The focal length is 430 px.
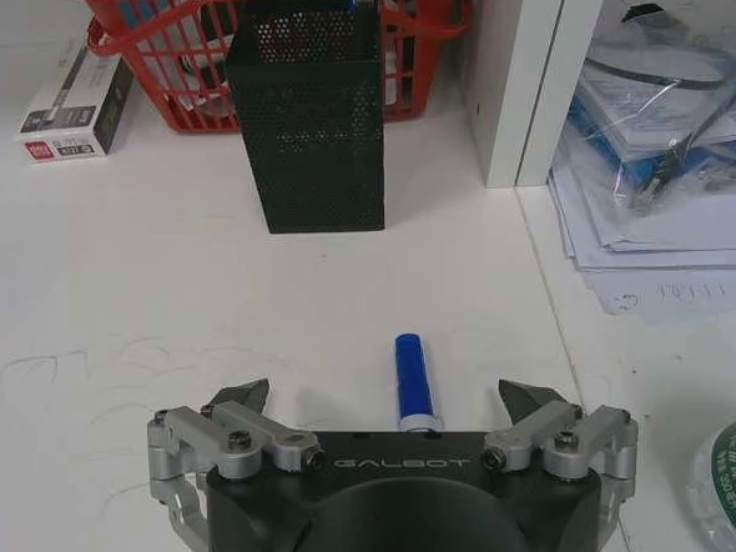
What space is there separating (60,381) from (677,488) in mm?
291

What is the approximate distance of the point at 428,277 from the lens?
9.72 inches

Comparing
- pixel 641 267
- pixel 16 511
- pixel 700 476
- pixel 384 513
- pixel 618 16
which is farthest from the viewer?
pixel 618 16

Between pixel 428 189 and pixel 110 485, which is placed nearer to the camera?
pixel 110 485

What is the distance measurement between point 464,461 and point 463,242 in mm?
165

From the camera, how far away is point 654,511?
6.91 inches

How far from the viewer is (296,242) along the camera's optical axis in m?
0.27

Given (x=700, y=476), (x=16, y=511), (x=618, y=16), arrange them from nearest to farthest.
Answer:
(x=700, y=476) → (x=16, y=511) → (x=618, y=16)

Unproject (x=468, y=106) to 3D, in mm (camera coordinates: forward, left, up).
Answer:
(312, -74, 124)

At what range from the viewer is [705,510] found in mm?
158

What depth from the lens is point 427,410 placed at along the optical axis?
0.19m

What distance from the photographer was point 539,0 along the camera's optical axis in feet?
0.61

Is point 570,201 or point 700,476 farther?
point 570,201

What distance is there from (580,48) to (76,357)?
11.92 inches

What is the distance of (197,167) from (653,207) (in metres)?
0.30

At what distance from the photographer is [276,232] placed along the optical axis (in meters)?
0.27

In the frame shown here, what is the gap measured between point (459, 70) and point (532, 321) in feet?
0.70

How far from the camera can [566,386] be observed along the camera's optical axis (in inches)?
8.13

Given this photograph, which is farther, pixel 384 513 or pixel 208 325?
pixel 208 325

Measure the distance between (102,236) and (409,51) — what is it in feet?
0.78

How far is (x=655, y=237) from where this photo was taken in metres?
0.24

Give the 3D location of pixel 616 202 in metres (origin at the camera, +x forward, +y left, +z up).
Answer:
(0.246, -0.143, 0.042)

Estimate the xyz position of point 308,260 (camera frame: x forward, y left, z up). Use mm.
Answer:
(259, 35, 10)
